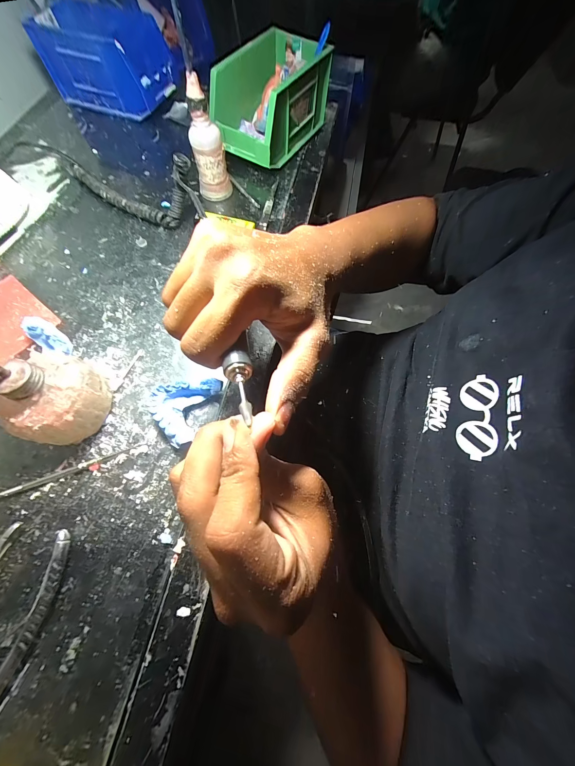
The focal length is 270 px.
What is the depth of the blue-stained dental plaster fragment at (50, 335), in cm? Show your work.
Opposite edges: (24, 317), (70, 355)
Actual size ≈ 6.1 cm
Size in pixels = √((70 - 24)² + (355 - 317)²) = 60 px
Distance from the camera = focal length × actual size / size in pixels = 270 × 6.1 / 60 = 27.4 cm
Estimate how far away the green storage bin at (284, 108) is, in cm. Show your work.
Opposite edges: (272, 26), (272, 169)
Actual size ≈ 21.0 cm
Size in pixels = 169 - 26 = 143 px
Distance from the camera = focal length × actual size / size in pixels = 270 × 21.0 / 143 = 39.7 cm
